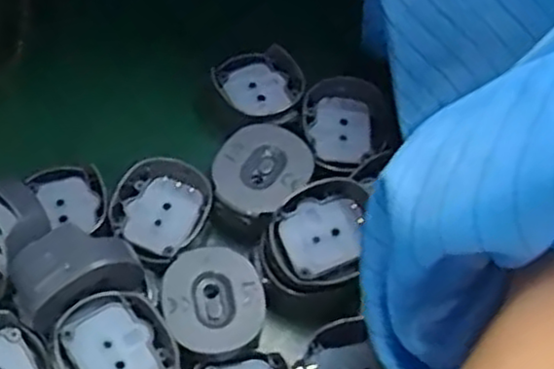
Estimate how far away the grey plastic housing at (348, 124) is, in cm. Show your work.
Endpoints: (348, 76), (348, 173)
Physical size ≈ 2.7 cm
Size in the image = 173 - 76 = 97 px
Focal length ≈ 720 px
Depth = focal length * physical size / size in the image = 720 * 2.7 / 97 = 20.0 cm
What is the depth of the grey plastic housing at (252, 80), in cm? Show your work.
Endpoints: (222, 97), (301, 70)
Physical size ≈ 2.4 cm
Size in the image = sqrt((301 - 222)^2 + (97 - 70)^2) = 83 px
Depth = focal length * physical size / size in the image = 720 * 2.4 / 83 = 20.8 cm
